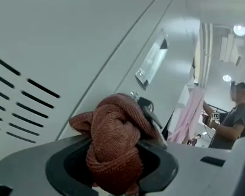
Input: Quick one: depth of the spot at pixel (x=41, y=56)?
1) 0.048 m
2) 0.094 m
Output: 1)
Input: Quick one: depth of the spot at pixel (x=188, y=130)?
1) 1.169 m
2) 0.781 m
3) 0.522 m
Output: 2)
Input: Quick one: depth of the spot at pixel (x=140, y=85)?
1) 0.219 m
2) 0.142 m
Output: 2)
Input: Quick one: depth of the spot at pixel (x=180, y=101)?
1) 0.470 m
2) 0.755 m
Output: 2)
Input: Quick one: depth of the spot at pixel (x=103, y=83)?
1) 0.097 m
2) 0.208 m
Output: 1)
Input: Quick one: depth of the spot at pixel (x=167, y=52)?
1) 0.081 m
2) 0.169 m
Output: 2)
